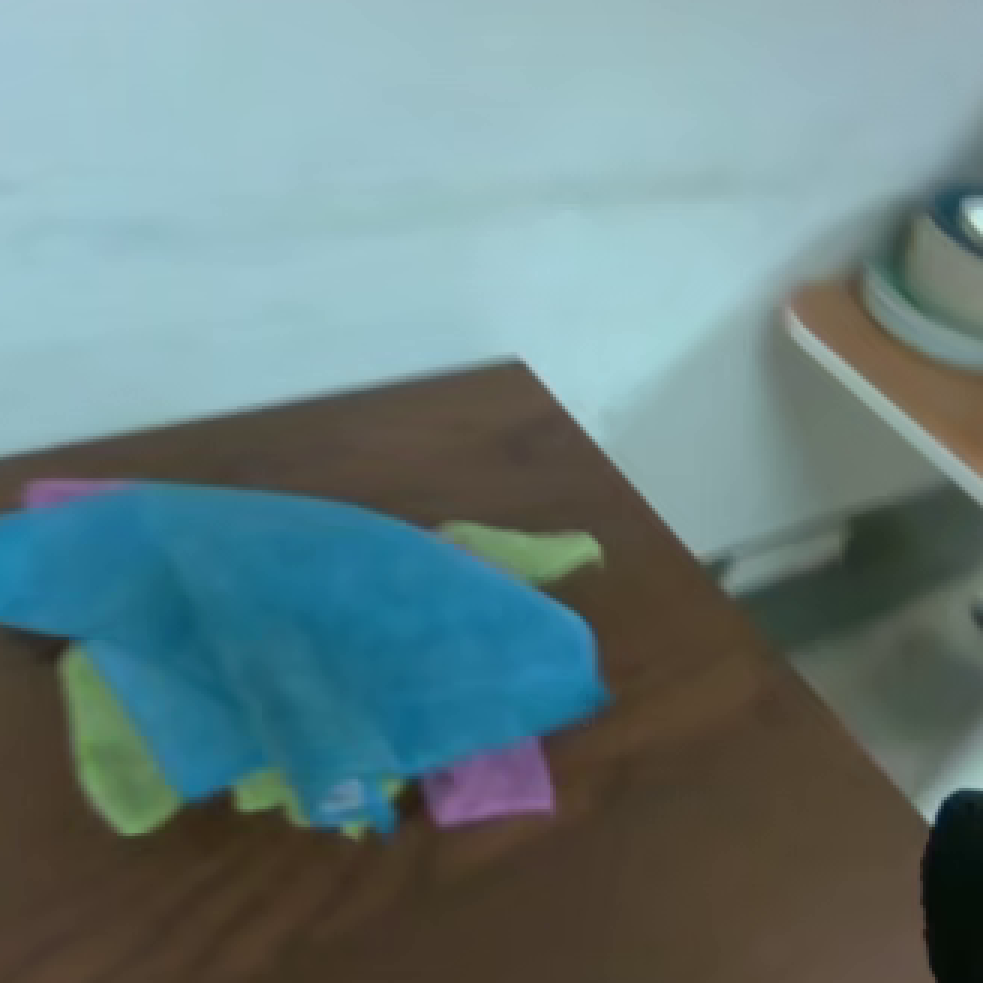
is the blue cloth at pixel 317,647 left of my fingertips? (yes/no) yes
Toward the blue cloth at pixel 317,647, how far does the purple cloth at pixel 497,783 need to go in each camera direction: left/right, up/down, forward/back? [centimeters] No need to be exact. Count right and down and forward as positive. (-9, -7, -3)
